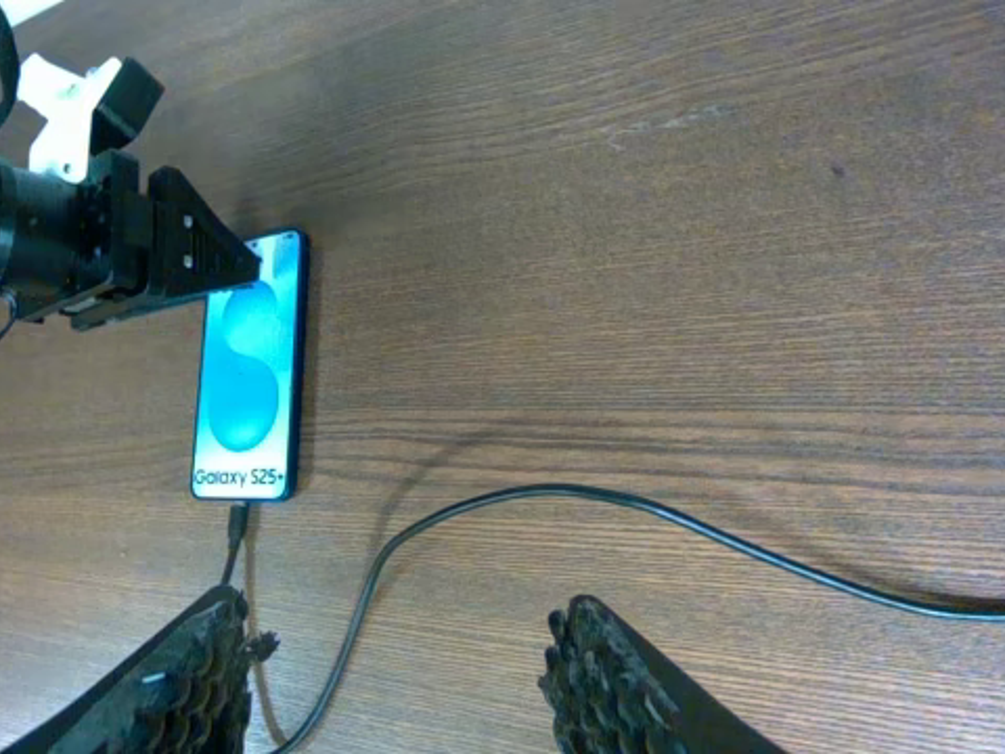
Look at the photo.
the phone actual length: 15.5 centimeters
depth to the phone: 38.8 centimeters
